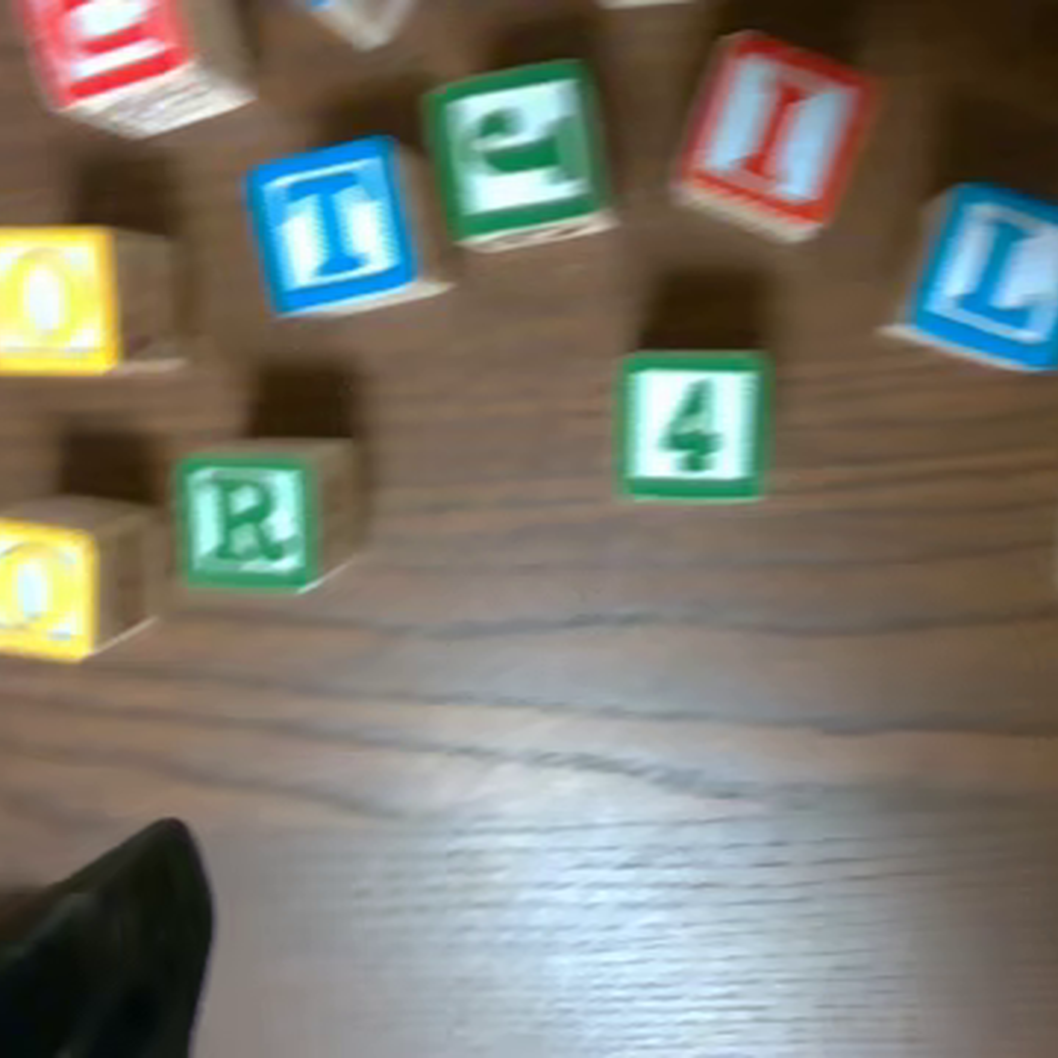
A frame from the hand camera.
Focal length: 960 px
the red-bordered cube at <783, 113> / the blue-lettered block at <1018, 251> distance:
2 inches
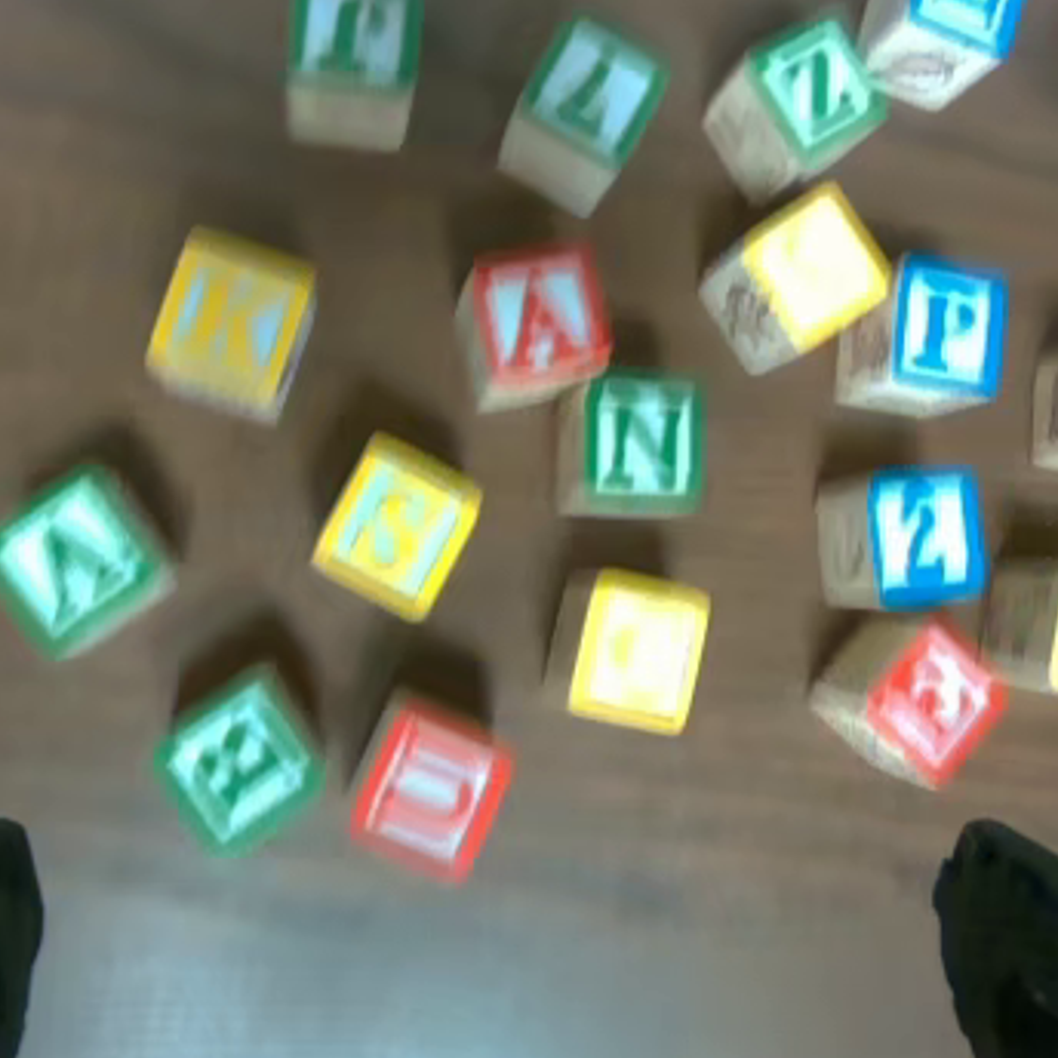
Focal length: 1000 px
the blue-lettered block at <921, 352> / the red-bordered cube at <435, 761> distance:
6 inches
